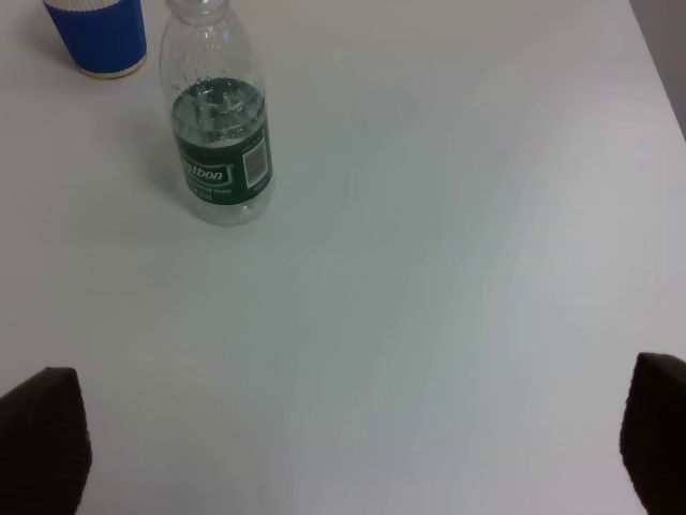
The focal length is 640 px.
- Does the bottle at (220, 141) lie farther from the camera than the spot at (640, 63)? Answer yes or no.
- No
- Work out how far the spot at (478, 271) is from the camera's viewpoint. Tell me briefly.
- 16.9 inches.
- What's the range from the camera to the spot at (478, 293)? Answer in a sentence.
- It's about 16.5 inches away.
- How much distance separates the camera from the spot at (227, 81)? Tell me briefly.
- 14.2 inches from the camera.
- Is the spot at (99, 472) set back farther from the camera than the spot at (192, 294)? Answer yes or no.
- No
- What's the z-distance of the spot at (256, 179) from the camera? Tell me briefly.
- 16.6 inches.
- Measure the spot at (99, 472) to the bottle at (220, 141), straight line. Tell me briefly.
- roughly 7.6 inches
